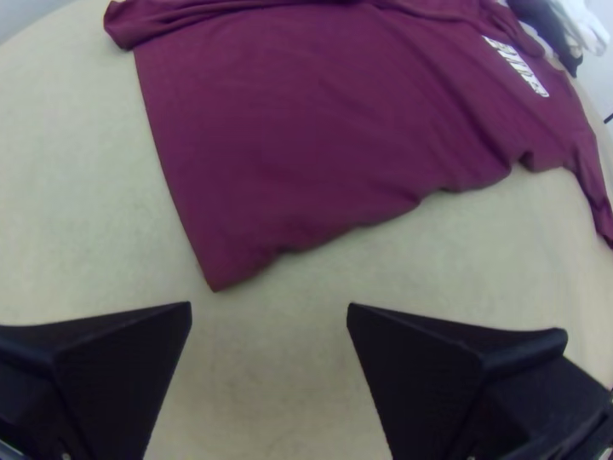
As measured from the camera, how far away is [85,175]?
14.0 centimetres

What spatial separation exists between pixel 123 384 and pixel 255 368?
8.2 cm

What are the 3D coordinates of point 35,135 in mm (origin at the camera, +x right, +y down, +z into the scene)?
(-197, -73, 139)

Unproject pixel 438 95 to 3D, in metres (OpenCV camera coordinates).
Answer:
(0.113, -0.111, 0.210)

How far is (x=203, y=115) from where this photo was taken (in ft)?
0.540

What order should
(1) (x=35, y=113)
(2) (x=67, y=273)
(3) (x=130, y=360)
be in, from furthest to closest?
(1) (x=35, y=113)
(2) (x=67, y=273)
(3) (x=130, y=360)

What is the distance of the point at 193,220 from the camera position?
145 mm

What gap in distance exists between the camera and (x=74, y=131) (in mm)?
147

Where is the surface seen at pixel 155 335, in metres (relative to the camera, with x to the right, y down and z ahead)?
(-0.044, 0.031, 0.074)

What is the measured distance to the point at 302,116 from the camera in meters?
0.176

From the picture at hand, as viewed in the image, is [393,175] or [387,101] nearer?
[393,175]

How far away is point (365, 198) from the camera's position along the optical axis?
0.166 meters

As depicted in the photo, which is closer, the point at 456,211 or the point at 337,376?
the point at 337,376

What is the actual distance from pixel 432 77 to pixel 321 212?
172mm

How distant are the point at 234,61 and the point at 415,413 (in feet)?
0.727

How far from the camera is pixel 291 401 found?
0.128 m

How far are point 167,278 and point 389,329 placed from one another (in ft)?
0.355

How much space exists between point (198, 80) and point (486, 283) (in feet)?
0.779

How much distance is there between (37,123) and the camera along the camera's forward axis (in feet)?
0.466

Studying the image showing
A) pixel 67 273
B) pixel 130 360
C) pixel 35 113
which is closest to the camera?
pixel 130 360

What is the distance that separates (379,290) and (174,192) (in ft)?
0.406

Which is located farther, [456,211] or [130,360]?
[456,211]

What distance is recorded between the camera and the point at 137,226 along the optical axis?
5.47 inches
